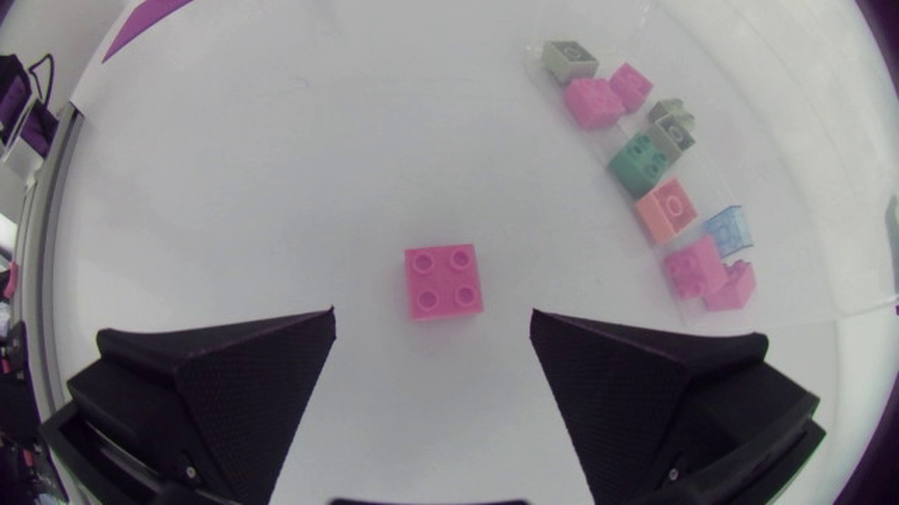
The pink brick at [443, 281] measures 0.031 m across.
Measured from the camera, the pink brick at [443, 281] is 0.137 m away.
